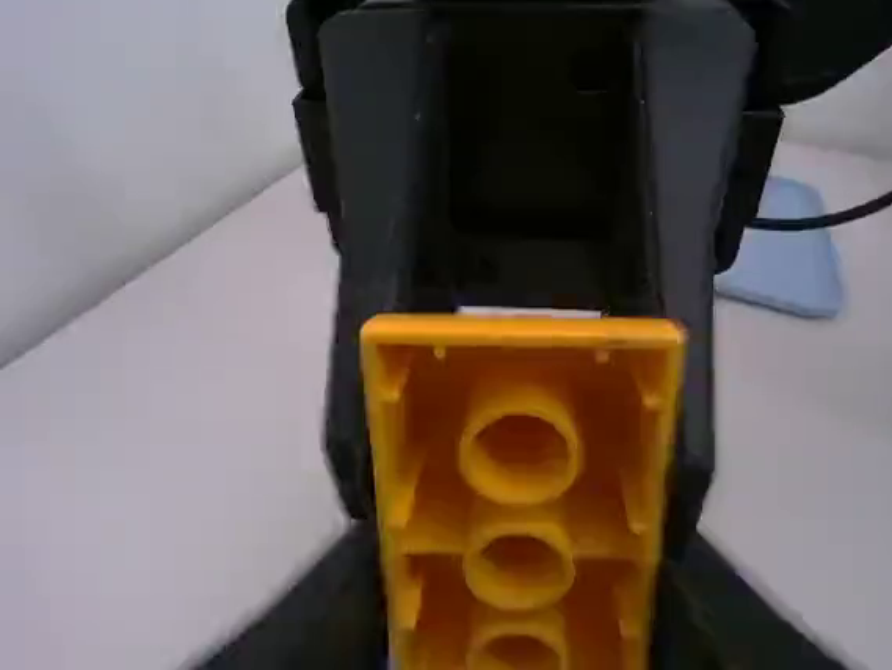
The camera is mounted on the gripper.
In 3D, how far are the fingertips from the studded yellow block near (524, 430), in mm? 30 mm.
